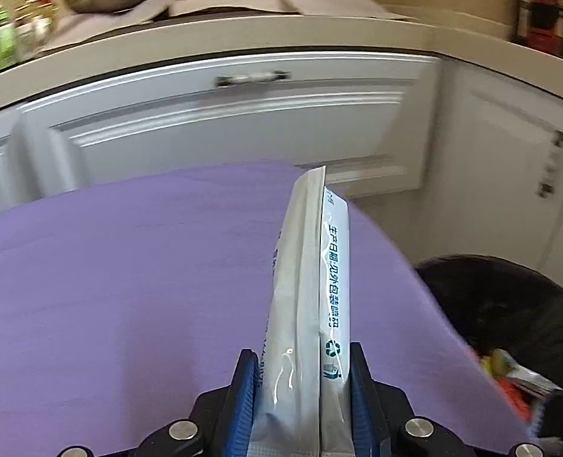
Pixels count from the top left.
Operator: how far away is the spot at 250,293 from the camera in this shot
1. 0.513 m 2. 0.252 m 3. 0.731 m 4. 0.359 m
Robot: 2
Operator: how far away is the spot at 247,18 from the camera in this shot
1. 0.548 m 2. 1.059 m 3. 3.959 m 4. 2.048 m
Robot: 1
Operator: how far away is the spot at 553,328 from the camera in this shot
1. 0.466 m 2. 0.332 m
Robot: 2
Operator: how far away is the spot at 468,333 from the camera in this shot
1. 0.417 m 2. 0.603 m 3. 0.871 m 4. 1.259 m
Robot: 1
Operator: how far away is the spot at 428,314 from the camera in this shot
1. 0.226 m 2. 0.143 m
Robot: 1
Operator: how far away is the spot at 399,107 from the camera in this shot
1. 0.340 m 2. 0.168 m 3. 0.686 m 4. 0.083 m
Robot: 3
